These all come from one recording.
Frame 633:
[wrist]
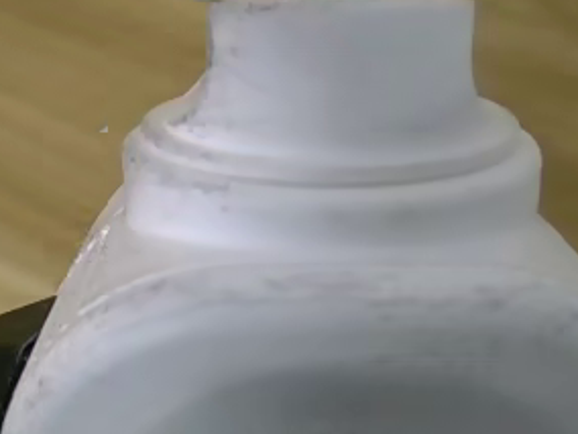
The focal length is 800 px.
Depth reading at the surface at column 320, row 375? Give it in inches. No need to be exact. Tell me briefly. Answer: Roughly 2 inches.
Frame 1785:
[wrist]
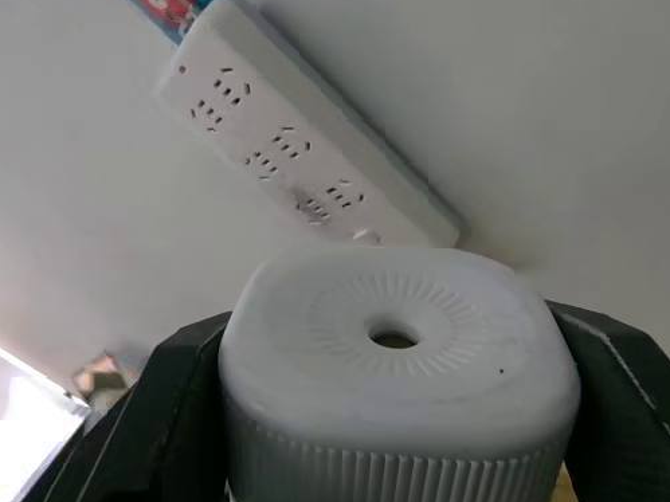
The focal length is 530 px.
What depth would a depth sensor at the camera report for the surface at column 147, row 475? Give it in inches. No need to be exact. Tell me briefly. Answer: 2 inches or so.
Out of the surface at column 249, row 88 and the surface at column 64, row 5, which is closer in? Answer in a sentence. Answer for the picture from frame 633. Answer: That would be the surface at column 249, row 88.
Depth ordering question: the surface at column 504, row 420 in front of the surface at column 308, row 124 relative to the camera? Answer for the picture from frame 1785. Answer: yes
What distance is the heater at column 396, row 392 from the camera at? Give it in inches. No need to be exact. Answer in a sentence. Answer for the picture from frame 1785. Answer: It's about 3 inches away.
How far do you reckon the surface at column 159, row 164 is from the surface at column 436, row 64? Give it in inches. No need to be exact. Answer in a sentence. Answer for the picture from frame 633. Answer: They're about 1 inch apart.
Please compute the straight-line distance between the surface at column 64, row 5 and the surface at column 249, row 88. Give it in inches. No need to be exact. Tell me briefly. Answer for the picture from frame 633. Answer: Approximately 4 inches.
